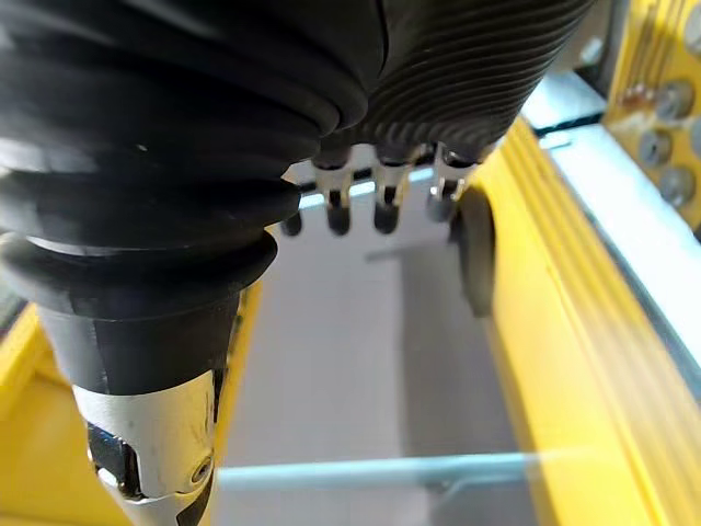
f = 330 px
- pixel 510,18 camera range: 2.5 inches
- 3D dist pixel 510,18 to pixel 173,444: 4.4 inches
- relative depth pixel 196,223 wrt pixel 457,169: -3.1 inches
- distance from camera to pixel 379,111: 3.3 inches
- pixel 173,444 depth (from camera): 2.9 inches
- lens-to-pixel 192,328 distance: 2.5 inches
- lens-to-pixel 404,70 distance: 2.7 inches
